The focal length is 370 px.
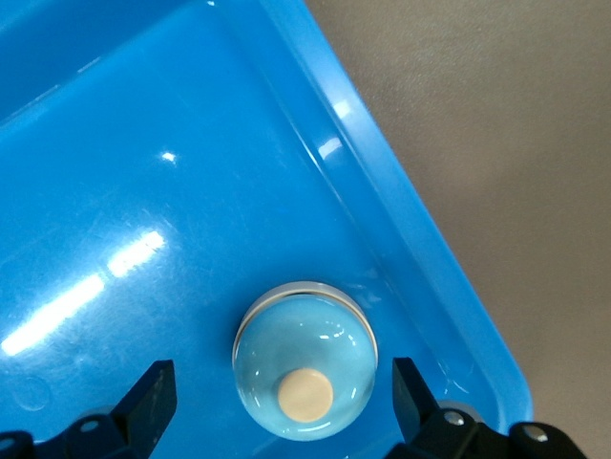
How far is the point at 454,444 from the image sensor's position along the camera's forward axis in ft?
0.307

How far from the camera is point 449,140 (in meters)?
0.167

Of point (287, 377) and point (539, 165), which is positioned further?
point (539, 165)

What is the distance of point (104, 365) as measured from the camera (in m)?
0.173

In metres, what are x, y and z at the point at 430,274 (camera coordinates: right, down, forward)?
(0.047, 0.017, 0.140)

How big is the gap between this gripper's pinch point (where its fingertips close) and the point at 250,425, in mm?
40

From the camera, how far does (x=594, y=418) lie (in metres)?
0.180

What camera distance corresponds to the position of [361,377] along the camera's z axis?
14.4cm

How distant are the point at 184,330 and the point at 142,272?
0.109 feet

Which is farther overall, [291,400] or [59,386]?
[59,386]

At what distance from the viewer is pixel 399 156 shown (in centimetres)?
16.7

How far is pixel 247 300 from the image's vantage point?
17.1 centimetres

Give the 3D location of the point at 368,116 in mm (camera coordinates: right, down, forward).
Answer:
(22, -42, 134)

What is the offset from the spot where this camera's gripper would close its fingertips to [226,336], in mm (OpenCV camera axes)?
(-27, -11, 9)

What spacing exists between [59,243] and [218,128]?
8.9cm

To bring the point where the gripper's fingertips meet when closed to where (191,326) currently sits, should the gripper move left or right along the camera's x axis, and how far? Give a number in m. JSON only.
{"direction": "left", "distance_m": 0.043}

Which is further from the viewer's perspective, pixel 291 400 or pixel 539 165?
pixel 539 165

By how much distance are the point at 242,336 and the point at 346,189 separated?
0.076 meters

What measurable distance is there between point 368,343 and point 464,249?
0.214ft

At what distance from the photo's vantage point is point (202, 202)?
0.543ft

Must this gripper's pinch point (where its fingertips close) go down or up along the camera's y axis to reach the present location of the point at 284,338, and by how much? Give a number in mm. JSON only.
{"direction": "up", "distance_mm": 19}

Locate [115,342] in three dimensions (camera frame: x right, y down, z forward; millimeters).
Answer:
(-90, 52, 172)

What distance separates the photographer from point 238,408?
0.578ft

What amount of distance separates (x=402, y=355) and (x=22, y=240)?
183mm

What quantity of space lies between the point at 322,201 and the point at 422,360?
0.089 metres
